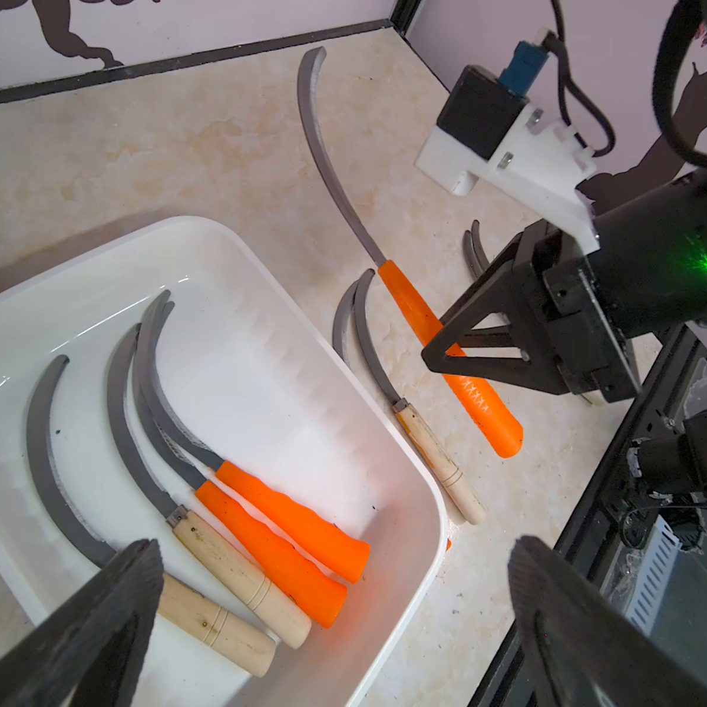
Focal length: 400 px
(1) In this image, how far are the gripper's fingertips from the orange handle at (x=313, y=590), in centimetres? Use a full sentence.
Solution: The Euclidean distance from the gripper fingertips to the orange handle at (x=313, y=590) is 25.1 cm.
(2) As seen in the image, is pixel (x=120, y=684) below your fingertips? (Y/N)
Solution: Y.
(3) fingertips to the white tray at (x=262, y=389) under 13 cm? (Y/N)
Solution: N
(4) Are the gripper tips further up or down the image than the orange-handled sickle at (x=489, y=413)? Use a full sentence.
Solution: In the image, the gripper tips appear further down.
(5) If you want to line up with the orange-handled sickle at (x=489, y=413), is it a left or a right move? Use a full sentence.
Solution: Relative to my fingers, the orange-handled sickle at (x=489, y=413) is on my right.
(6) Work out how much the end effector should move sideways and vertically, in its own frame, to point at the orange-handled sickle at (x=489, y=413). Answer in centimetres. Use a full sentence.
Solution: To line the gripper up with the orange-handled sickle at (x=489, y=413) in its own frame, it should move 10.0 cm to the right and 6.4 cm down.
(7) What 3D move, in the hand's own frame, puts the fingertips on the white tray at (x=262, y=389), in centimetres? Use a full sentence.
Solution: Using the gripper's own axes, the move from the fingertips to the white tray at (x=262, y=389) is 6.5 cm to the left, 12.4 cm down and 25.6 cm forward.
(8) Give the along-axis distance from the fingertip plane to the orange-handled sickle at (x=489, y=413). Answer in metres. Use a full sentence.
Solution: The forward offset of the orange-handled sickle at (x=489, y=413) from the gripper's fingertips along the gripper's pointing direction is 0.140 m.
